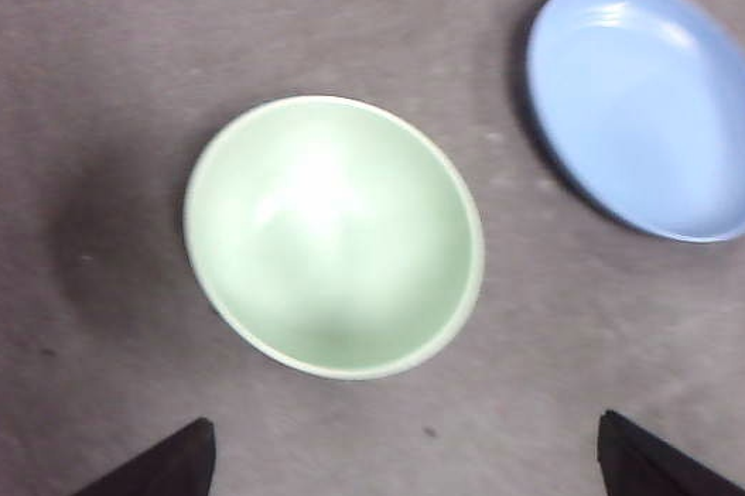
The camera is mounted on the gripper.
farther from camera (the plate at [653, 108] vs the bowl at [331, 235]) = The plate
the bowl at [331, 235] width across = 0.142 meters
